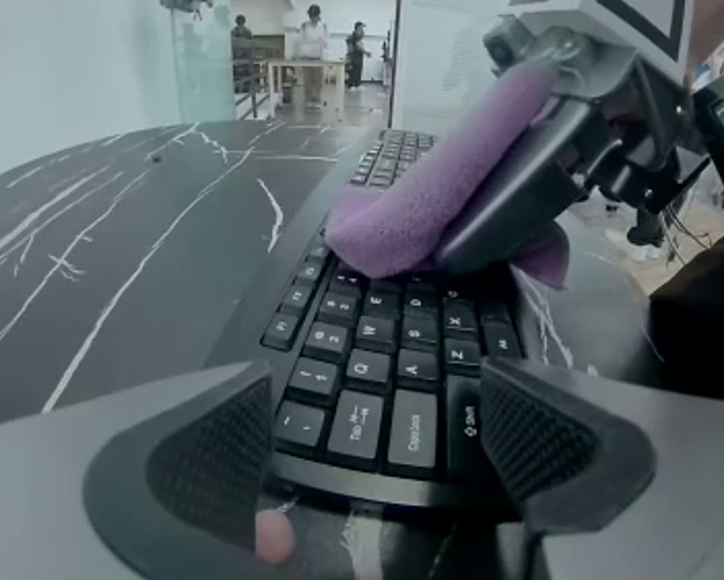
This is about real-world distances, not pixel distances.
<question>Please determine how far apart the spot at 100,292 and the spot at 399,281 are.</question>
<answer>~18.7 centimetres</answer>
<question>i need the depth for the keyboard at 388,351
Don't guess: give missing if it isn't shown.</question>
<answer>~12.7 centimetres</answer>
<question>cloth visible? Write 1 for yes and 0 for no.</question>
<answer>1</answer>
<question>What margin of depth does the spot at 168,211 have over the spot at 475,129?</question>
<answer>~13.2 centimetres</answer>
